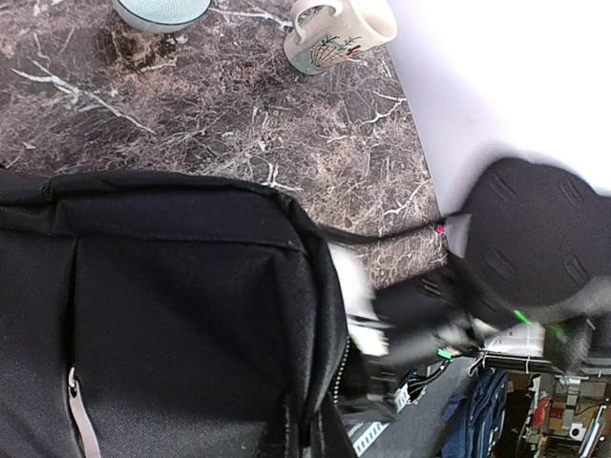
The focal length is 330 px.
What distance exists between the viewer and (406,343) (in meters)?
0.158

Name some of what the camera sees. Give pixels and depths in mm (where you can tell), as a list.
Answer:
- pale green bowl (160, 10)
- cream mug (339, 29): 341 mm

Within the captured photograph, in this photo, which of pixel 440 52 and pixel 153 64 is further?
pixel 440 52

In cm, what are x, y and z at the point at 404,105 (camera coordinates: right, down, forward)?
(21.7, -25.3, 60.8)

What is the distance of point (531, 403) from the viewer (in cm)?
253.7

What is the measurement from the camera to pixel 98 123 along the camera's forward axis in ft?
0.872

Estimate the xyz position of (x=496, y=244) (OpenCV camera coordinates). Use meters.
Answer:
(0.066, 0.005, 0.095)

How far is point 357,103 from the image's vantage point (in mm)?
512

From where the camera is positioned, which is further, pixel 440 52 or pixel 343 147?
pixel 440 52

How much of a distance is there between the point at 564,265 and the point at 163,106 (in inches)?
13.88

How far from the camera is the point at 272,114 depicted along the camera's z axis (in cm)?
39.9

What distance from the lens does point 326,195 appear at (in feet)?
1.461

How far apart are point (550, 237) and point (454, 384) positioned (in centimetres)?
75.6

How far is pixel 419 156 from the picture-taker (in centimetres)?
62.4

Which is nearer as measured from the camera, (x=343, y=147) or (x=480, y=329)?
(x=480, y=329)

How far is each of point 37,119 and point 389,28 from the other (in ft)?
1.380

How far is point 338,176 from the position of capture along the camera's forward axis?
18.27 inches

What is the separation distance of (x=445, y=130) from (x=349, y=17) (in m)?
0.425
